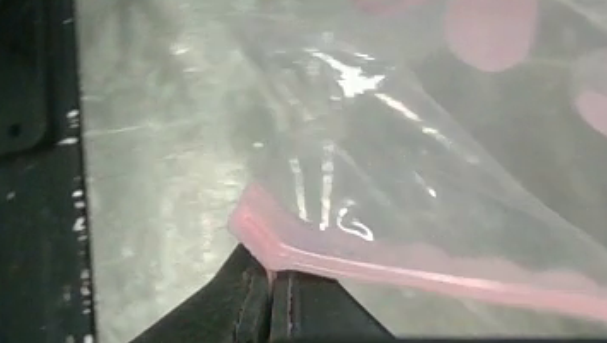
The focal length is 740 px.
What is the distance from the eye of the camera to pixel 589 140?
293 millimetres

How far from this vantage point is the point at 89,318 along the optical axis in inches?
12.68

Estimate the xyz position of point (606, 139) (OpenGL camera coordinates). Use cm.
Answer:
(12.0, 1.3, -29.1)

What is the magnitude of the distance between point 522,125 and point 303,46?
9.9 centimetres

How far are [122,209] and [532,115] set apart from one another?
0.18 meters

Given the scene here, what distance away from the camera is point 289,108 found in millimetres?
321

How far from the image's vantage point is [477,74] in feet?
1.01

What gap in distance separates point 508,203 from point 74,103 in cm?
19.9

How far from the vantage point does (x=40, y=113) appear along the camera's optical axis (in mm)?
337

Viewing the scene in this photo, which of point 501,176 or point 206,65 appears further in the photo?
point 206,65

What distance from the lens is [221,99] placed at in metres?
0.33

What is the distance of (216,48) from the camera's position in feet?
1.10

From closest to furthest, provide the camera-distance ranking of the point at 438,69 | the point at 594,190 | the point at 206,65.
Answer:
the point at 594,190
the point at 438,69
the point at 206,65

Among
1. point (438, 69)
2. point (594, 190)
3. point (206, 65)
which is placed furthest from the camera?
point (206, 65)

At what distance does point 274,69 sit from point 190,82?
0.04 meters

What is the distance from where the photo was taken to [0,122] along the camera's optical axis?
13.39 inches

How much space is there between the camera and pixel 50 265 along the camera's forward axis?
329mm

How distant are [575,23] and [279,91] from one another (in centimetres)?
12.7

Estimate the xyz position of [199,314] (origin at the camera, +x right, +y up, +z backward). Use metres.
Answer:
(-0.013, -0.018, -0.096)

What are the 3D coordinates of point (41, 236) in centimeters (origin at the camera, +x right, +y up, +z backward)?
(-11.7, -2.9, -33.3)

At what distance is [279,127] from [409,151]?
0.186ft

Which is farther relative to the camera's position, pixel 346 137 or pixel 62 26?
pixel 62 26

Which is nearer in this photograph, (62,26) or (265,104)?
(265,104)
